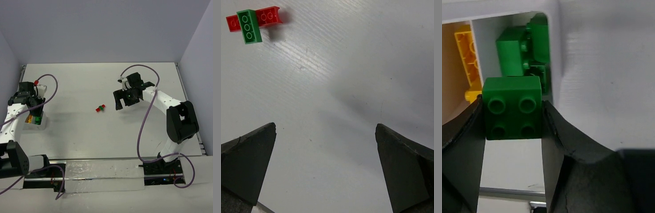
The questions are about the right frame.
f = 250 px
The side offset from the fingertips to the yellow brick located at (468, 63) works out to four centimetres left.
